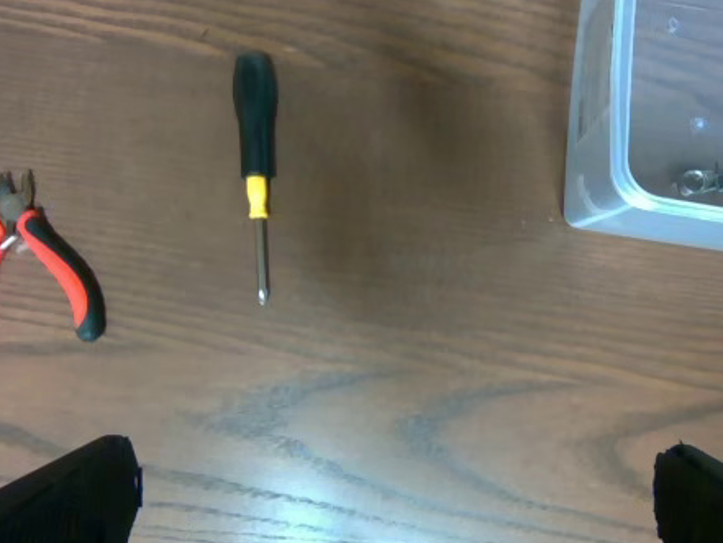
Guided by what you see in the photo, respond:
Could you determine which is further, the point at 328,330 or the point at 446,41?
the point at 446,41

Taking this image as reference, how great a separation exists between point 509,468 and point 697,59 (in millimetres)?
288

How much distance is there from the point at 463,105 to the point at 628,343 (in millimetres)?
179

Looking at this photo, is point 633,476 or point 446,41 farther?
point 446,41

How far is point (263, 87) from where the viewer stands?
0.324 m

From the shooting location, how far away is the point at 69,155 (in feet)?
1.078

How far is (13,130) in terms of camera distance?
1.085ft

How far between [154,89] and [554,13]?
10.15 inches

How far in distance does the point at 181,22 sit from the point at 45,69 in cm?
8.6

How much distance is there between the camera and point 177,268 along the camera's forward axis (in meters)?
0.319

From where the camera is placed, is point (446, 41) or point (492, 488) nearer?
point (492, 488)

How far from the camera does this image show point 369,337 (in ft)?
1.026

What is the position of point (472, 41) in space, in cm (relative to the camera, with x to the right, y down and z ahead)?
(7.2, -14.7, 33.8)

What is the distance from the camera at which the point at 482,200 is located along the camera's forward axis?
0.324m

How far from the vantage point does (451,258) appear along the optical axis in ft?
1.047

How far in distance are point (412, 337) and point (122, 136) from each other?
0.211m

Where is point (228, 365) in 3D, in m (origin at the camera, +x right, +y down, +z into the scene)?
(-0.076, 0.054, 0.311)

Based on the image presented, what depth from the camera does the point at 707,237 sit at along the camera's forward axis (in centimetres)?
27.6

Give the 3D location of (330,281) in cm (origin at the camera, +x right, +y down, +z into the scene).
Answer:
(-1.8, 0.6, 31.8)

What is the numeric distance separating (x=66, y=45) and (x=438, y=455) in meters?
0.333

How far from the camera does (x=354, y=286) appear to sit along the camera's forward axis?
317mm
